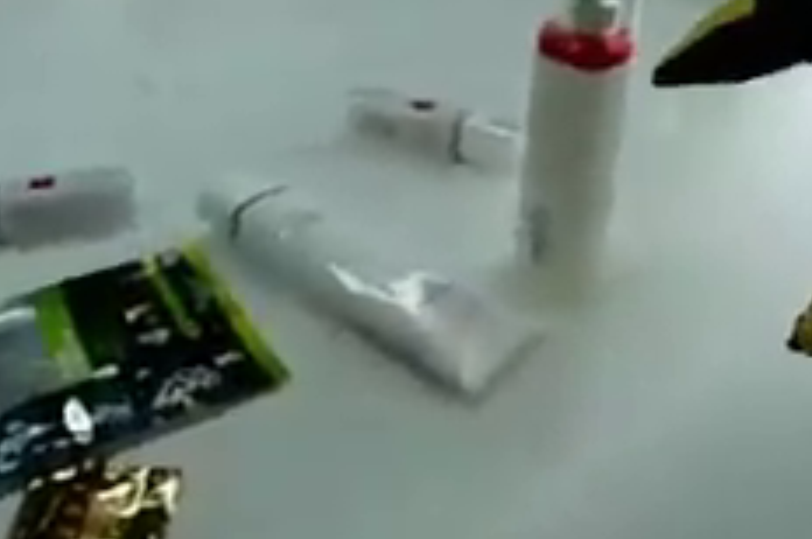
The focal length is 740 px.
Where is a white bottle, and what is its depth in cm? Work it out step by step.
Position in the image: (575, 134)
Edges: (526, 124), (619, 136)
Apparent size = sqrt((619 - 526)^2 + (136 - 124)^2) = 94 px
Physical size ≈ 4.4 cm
Depth = focal length * physical size / apparent size = 740 * 4.4 / 94 = 34.6 cm
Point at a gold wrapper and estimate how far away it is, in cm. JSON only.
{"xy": [92, 519], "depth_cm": 23.6}
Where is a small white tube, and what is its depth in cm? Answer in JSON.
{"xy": [456, 337], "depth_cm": 32.4}
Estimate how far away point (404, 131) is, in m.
0.493
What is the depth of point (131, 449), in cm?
27.1
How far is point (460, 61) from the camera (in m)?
0.654
